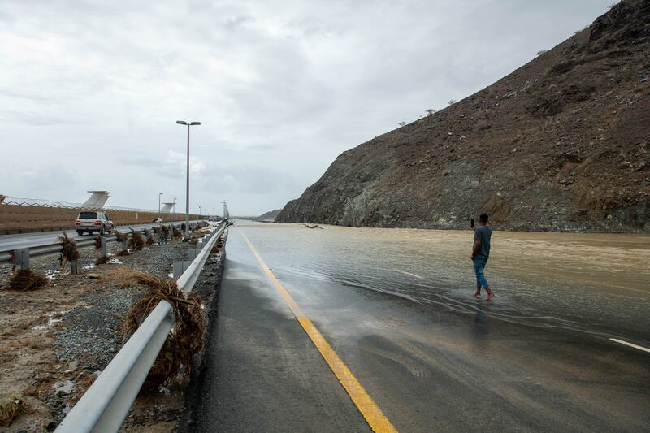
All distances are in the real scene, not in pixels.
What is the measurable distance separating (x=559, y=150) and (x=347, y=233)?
21021 millimetres

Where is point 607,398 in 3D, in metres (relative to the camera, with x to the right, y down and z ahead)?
(2.48, 1.60, 3.62)

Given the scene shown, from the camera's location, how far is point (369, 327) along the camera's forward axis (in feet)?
19.1

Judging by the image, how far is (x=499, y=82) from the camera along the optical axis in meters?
65.5

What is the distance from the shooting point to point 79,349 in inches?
186

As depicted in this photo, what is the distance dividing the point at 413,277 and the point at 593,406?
23.4 ft

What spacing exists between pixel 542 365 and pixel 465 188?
40.5 metres

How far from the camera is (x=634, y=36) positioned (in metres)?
48.0

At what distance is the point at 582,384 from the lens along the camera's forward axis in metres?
3.93

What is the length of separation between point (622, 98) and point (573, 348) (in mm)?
43618

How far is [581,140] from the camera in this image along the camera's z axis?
37.1 meters

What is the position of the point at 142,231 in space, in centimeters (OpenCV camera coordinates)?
(-883, 75, 2000)

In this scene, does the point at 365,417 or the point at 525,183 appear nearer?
the point at 365,417

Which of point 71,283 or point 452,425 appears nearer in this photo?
point 452,425

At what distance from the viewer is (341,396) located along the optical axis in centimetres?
358

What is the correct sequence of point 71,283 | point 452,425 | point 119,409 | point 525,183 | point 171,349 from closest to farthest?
point 119,409, point 452,425, point 171,349, point 71,283, point 525,183

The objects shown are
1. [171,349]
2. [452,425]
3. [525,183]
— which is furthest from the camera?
[525,183]

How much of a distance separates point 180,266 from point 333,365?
2.85m

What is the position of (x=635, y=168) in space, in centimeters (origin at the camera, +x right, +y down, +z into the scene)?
(2373, -366, 3155)

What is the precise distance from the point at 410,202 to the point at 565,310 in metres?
41.2

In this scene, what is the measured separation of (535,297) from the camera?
26.7 feet

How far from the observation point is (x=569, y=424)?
313 cm

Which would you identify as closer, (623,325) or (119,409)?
(119,409)
